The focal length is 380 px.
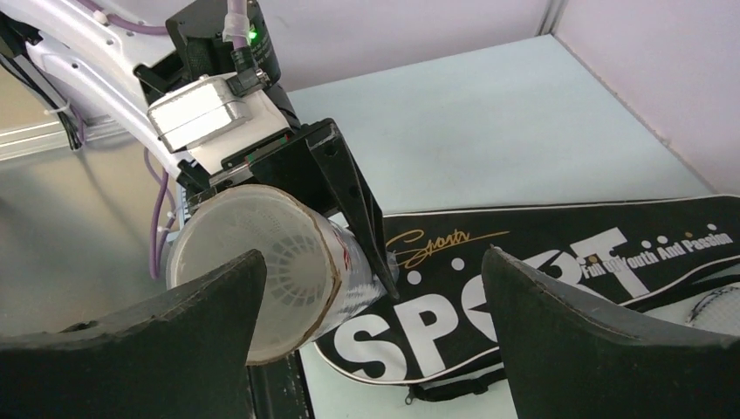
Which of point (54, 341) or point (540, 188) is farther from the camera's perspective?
point (540, 188)

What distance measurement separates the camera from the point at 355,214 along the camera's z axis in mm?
247

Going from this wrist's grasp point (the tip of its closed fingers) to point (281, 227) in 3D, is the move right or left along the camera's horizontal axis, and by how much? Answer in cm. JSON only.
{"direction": "left", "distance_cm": 3.6}

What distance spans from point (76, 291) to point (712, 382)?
2.230 ft

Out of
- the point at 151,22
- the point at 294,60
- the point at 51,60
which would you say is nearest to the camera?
the point at 51,60

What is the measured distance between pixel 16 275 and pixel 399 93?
692mm

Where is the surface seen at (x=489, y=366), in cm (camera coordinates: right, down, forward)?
(14.6, 19.6, 46.9)

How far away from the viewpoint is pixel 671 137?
0.678m

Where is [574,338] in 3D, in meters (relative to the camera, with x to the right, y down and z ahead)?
(0.042, 0.027, 0.078)

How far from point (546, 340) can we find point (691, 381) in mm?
42

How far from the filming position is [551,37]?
84.7cm

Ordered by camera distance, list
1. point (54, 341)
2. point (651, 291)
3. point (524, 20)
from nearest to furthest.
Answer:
point (54, 341) < point (651, 291) < point (524, 20)

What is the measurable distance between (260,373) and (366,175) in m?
0.339

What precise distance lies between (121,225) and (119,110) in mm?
240

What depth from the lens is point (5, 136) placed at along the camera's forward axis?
69.7 centimetres

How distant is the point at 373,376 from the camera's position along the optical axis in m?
0.464

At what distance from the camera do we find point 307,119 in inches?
28.02

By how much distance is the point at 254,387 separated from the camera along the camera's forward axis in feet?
1.516

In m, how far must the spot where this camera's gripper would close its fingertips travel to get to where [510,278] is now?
0.055

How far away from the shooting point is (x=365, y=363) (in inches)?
18.66

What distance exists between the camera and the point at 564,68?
789 mm

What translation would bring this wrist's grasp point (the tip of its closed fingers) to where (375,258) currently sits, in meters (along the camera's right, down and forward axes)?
(0.003, 0.015, 0.106)

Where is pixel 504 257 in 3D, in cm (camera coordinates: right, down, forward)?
(4.4, 1.6, 12.4)

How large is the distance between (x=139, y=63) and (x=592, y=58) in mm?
839

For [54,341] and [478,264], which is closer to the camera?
[54,341]

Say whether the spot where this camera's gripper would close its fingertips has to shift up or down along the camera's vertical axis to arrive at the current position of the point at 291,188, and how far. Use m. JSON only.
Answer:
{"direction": "up", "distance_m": 0.032}

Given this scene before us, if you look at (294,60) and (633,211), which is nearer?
(633,211)
